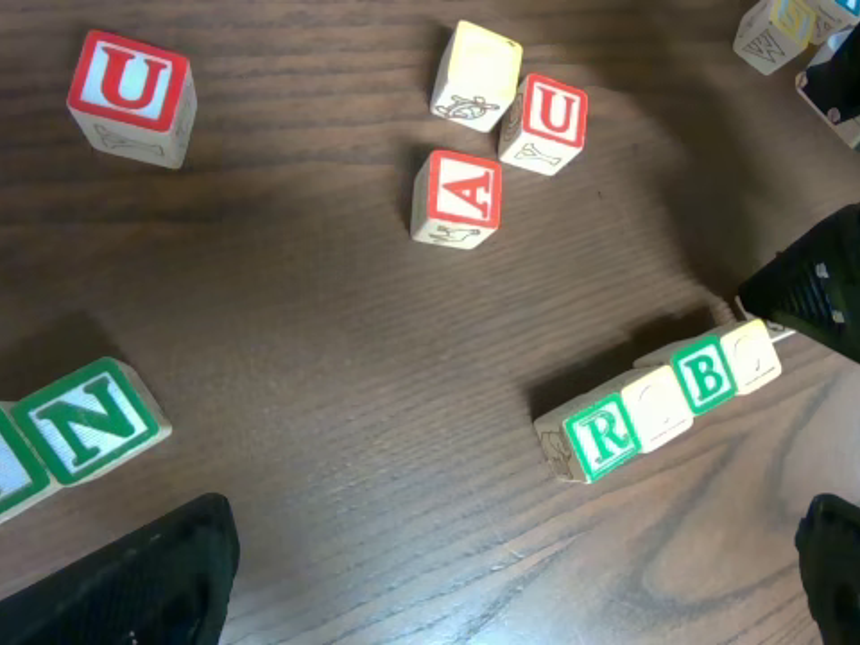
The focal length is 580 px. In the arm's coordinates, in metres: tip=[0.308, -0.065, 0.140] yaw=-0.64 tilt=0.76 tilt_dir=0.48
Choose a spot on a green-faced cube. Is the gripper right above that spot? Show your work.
Green-faced cube: at (92, 420)
Where the gripper would land: (363, 481)
Offset right in the picture ≈ -0.088 m
Offset up in the picture ≈ 0.021 m
Picture right, in the arm's axes = (cos(yaw), sin(yaw)) = (cos(-0.64), sin(-0.64)) = (0.802, -0.597)
Picture up, in the arm's axes = (-sin(yaw), cos(yaw)) = (0.597, 0.802)
Move = offset right * picture right + offset up * picture up = -0.088 * (0.802, -0.597) + 0.021 * (0.597, 0.802) = (-0.058, 0.069) m
Goal = tip + move = (0.308, -0.065) + (-0.058, 0.069) = (0.250, 0.004) m
Distance to move = sqrt((-0.058)^2 + 0.069^2) = 0.090 m
Lined up (within 0.02 m)? 0.090 >= 0.02, so no
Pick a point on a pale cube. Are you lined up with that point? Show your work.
Pale cube: at (479, 72)
Where the gripper would land: (363, 481)
Offset right in the picture ≈ 0.032 m
Offset up in the picture ≈ 0.168 m
Picture right, in the arm's axes = (cos(yaw), sin(yaw)) = (cos(-0.64), sin(-0.64)) = (0.802, -0.597)
Picture up, in the arm's axes = (-sin(yaw), cos(yaw)) = (0.597, 0.802)
Move = offset right * picture right + offset up * picture up = 0.032 * (0.802, -0.597) + 0.168 * (0.597, 0.802) = (0.126, 0.116) m
Goal = tip + move = (0.308, -0.065) + (0.126, 0.116) = (0.434, 0.051) m
Distance to move = sqrt(0.126^2 + 0.116^2) = 0.171 m
Lined up (within 0.02 m)? 0.171 >= 0.02, so no
